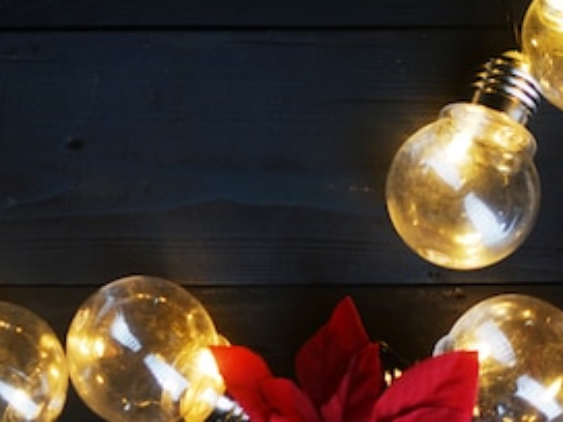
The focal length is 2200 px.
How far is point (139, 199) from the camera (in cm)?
74.8
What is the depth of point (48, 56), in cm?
74.9
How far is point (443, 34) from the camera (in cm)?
74.7
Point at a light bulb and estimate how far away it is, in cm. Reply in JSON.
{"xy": [470, 174], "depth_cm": 69.6}
